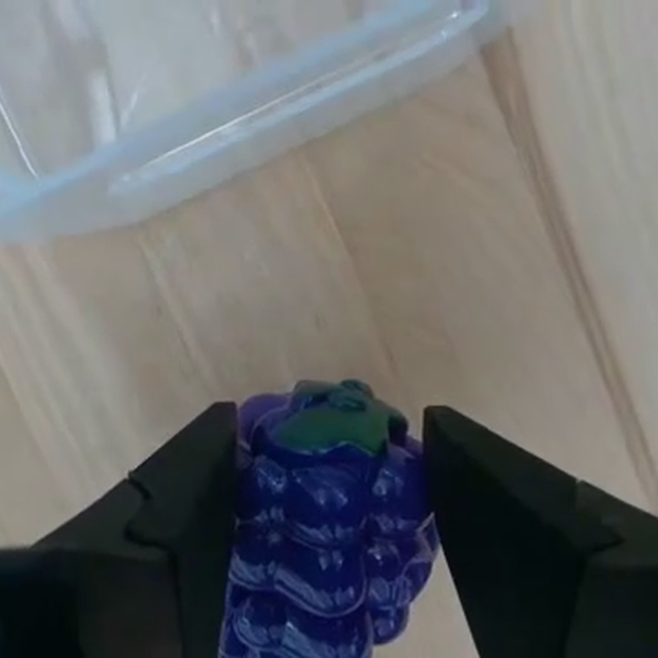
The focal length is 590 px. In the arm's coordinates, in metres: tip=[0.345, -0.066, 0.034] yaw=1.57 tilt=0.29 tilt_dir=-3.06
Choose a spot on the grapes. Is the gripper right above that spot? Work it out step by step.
Grapes: at (328, 520)
Going straight down, the gripper lands at: (342, 438)
Error right in the picture ≈ -0.003 m
Error up in the picture ≈ -0.010 m
Picture right, in the arm's axes = (cos(yaw), sin(yaw)) = (cos(1.57), sin(1.57)) = (0.001, 1.000)
Picture up, in the arm's axes = (-sin(yaw), cos(yaw)) = (-1.000, 0.001)
Move = error right × picture right + error up × picture up = -0.003 × (0.001, 1.000) + (-0.010) × (-1.000, 0.001) = (0.010, -0.003) m
New position = tip + move = (0.345, -0.066) + (0.010, -0.003) = (0.355, -0.069) m
Distance to move = √(0.010² + (-0.003)²) = 0.010 m
Lined up (within 0.02 m)? 0.010 < 0.02, so yes
